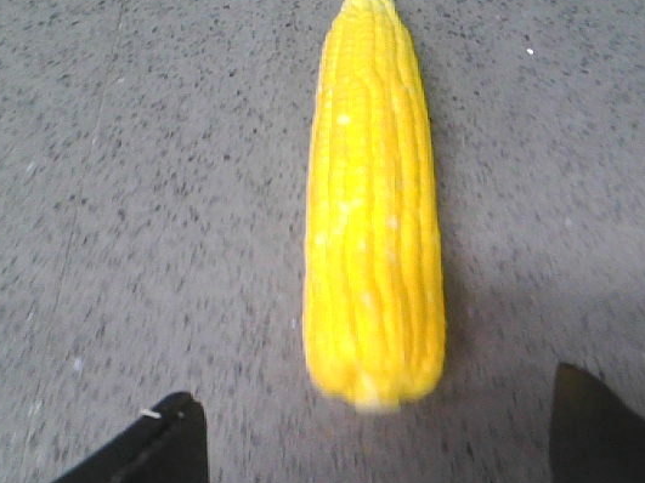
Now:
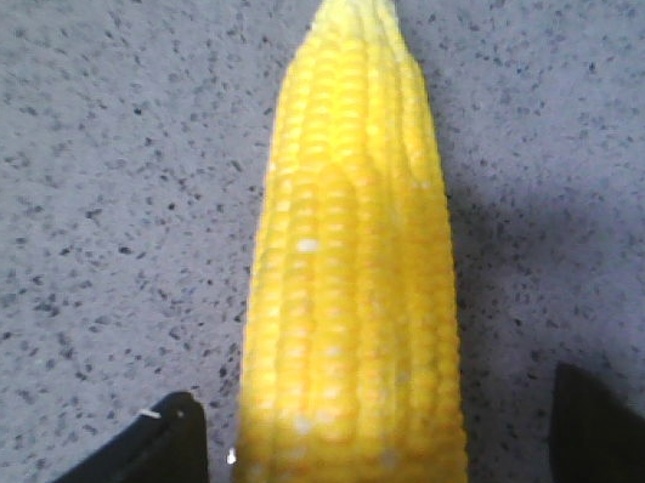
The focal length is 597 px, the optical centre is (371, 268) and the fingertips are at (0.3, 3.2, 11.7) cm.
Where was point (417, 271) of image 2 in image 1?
[406, 133]
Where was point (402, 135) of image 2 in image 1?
[397, 63]
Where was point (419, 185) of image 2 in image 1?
[407, 90]
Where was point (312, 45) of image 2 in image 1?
[341, 18]
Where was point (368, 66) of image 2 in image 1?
[375, 25]
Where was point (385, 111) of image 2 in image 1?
[386, 48]
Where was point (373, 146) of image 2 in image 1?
[379, 67]
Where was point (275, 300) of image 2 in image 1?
[325, 153]
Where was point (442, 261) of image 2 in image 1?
[422, 132]
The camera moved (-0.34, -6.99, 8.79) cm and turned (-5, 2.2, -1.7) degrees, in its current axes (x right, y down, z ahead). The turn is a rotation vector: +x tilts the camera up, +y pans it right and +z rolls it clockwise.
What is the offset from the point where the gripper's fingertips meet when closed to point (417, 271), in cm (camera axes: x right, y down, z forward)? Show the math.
Same point in image 1: (406, 133)
Lens distortion: small
Without the rotation = (406, 133) rotated by (5, -2.2, 1.7) degrees = (388, 78)
Parallax in y = 78 - 271 = -193 px
Pixels from centre = 78 - 268 = -190 px
Depth = (focal length * move down - pixels from centre * move ahead) / parallax = (597 * (-6.99) - (-190) * 8.79) / (-193) = (-4173.03 - (-1670.1)) / (-193) = -2502.93 / (-193) = 13.0 cm
Right of the camera = (x - centre x) * depth / focal length = (417 - 371) * 13.0 / 597 = 1.0 cm
Down from the camera = (y - centre y) * depth / focal length = (271 - 268) * 13.0 / 597 = 0.1 cm
From the fingertips = (right, down, depth) - fingertips = (1.0, 0.1, 13.0) - (0.3, 3.2, 11.7) = (0.7, -3.1, 1.3) cm
Would the fingertips close on that exact spot? no
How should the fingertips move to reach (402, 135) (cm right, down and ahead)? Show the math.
Same point in image 1: (397, 63)
Lens distortion: small
Without the rotation = (397, 63) rotated by (5, -2.2, 1.7) degrees = (382, 4)
Parallax in y = 4 - 135 = -131 px
Pixels from centre = 4 - 268 = -264 px
Depth = (focal length * move down - pixels from centre * move ahead) / parallax = (597 * (-6.99) - (-264) * 8.79) / (-131) = (-4173.03 - (-2320.56)) / (-131) = -1852.47 / (-131) = 14.1 cm
Right of the camera = (x - centre x) * depth / focal length = (402 - 371) * 14.1 / 597 = 0.7 cm
Down from the camera = (y - centre y) * depth / focal length = (135 - 268) * 14.1 / 597 = -3.1 cm
From the fingertips = (right, down, depth) - fingertips = (0.7, -3.1, 14.1) - (0.3, 3.2, 11.7) = (0.4, -6.3, 2.4) cm
Would the fingertips close on that exact spot? no
